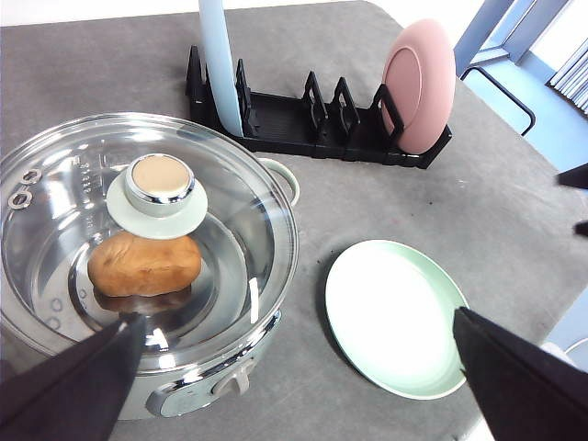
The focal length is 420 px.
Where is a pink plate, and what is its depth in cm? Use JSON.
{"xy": [419, 71], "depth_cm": 59.1}
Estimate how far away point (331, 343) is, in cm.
48.0
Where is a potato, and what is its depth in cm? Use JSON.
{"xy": [130, 264], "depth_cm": 35.3}
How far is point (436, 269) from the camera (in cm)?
57.8
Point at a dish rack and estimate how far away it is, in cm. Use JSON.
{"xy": [307, 126], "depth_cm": 68.3}
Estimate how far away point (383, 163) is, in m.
0.703
